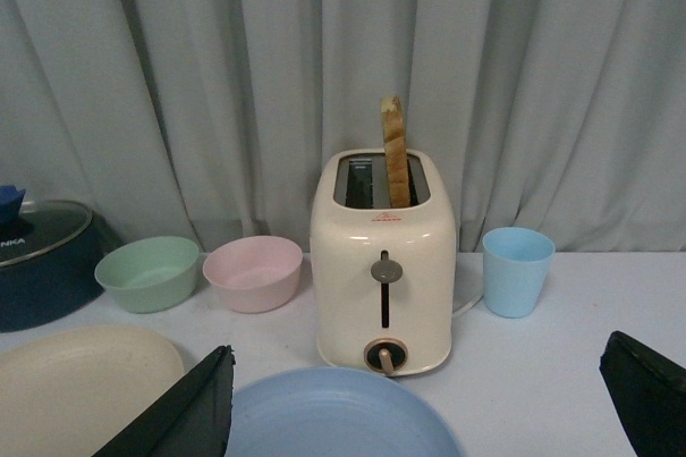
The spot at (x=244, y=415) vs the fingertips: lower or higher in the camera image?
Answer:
lower
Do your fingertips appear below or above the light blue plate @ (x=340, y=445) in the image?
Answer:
above
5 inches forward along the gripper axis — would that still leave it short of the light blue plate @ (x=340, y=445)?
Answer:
yes
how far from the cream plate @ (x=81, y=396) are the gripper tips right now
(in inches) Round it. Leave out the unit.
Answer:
17
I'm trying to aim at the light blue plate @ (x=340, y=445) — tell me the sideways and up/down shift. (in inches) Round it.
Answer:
left by 1 / down by 10
